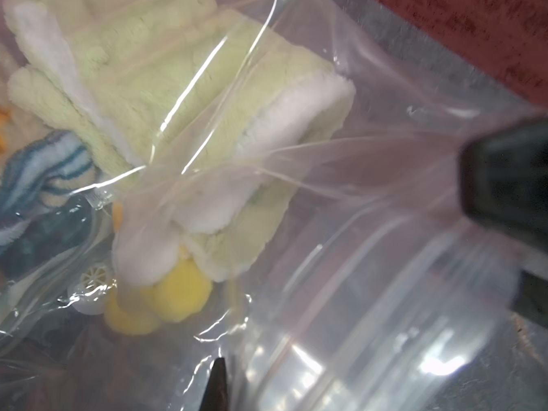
point (480, 106) camera distance	372 millimeters.
camera depth of point (539, 358)	259 millimeters.
distance from point (539, 358) to point (525, 339)	14 millimeters.
distance between point (211, 392) and point (188, 44)	183 millimeters.
